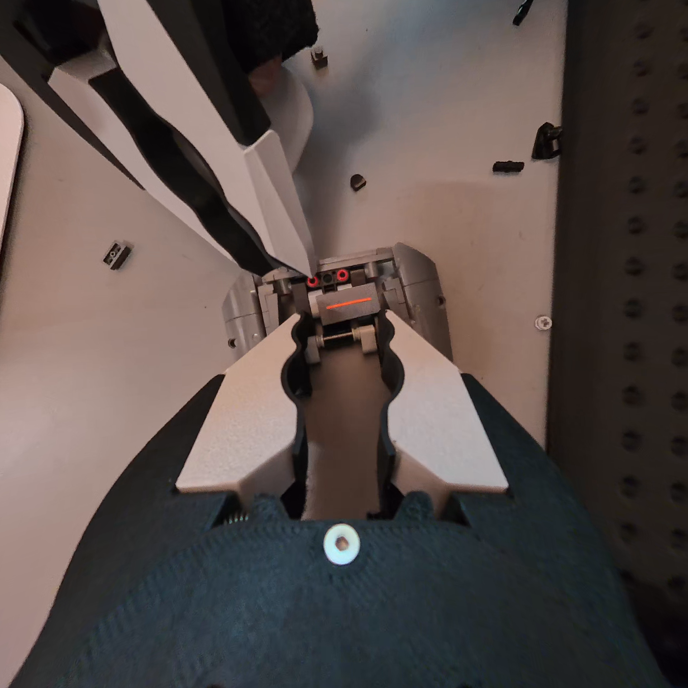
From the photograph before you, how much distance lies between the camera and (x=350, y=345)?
166mm

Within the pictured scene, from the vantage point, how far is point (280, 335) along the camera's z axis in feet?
0.37

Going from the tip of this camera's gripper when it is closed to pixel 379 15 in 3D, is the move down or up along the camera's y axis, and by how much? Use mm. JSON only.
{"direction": "up", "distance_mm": 189}

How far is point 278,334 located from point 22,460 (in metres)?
0.18

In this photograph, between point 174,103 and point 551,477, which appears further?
point 174,103

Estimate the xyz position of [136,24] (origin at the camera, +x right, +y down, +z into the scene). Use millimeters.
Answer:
(-51, -79, 72)

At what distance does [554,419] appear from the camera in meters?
0.16

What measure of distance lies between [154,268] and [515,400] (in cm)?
22.3

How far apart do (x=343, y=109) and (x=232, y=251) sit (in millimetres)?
118

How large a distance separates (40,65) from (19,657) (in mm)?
281

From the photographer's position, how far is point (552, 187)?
0.560 feet

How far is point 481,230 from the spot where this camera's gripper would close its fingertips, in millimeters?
97

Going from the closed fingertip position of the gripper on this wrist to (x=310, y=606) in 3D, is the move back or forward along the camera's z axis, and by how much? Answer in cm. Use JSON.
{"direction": "back", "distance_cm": 10.9}

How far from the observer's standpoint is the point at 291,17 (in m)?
0.08

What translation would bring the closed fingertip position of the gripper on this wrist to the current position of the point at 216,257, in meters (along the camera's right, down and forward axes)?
(-0.076, -0.036, 0.020)

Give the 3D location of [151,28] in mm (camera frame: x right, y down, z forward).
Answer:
(-47, -77, 71)

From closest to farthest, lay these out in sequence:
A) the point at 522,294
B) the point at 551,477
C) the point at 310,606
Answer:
the point at 310,606
the point at 551,477
the point at 522,294

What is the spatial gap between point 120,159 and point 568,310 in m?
0.22

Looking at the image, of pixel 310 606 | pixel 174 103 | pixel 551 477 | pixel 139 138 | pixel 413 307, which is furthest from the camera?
pixel 413 307

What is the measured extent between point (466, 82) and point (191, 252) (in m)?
0.20

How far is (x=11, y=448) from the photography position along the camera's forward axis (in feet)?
0.54

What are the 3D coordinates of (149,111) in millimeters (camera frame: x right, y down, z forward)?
(-71, -84, 105)

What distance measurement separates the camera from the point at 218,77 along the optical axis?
0.07 m

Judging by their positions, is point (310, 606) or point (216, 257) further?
point (216, 257)

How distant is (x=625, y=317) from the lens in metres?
0.14

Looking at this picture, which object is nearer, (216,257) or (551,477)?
(551,477)

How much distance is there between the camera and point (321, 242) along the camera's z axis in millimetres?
171
